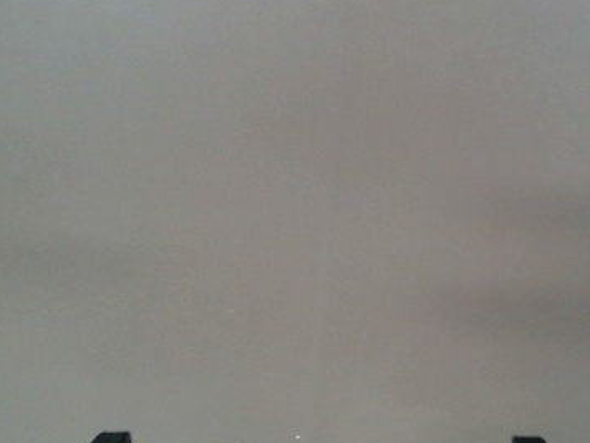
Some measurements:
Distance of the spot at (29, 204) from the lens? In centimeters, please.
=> 59.2
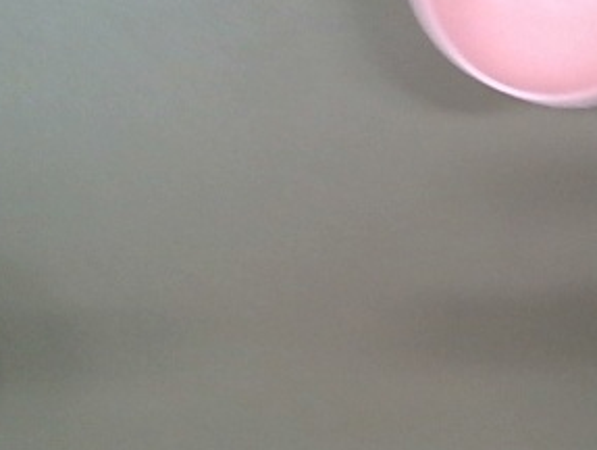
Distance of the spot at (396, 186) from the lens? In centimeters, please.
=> 42.3
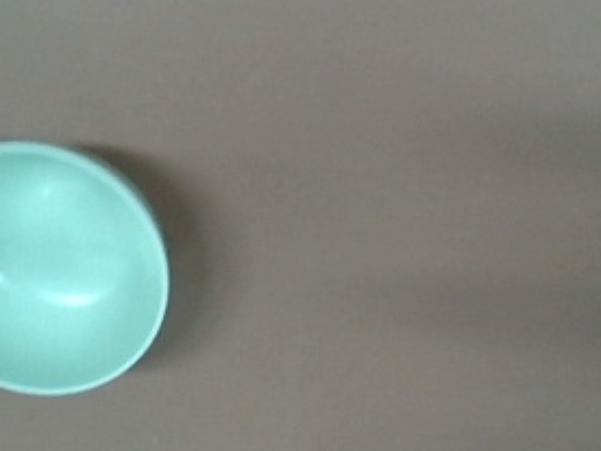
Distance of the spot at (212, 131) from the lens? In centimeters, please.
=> 45.3
